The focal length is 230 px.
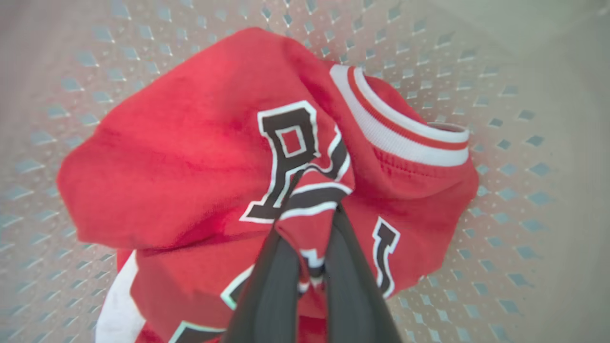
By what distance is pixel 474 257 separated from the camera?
5.07 inches

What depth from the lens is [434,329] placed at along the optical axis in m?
0.14

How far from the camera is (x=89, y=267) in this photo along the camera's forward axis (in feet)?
0.43

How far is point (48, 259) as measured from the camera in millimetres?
107

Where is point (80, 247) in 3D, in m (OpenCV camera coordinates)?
(-0.125, 0.047, 0.124)

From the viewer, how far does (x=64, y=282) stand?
0.385 feet

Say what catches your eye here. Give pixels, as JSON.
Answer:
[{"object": "jersey", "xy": [190, 157]}, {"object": "perforated basket", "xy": [500, 215]}, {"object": "white band", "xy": [115, 309]}]

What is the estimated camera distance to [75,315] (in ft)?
0.41

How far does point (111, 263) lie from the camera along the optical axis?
14.6 cm

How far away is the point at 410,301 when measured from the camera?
16.4cm

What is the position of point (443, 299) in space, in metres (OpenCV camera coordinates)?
(0.086, 0.084, 0.141)
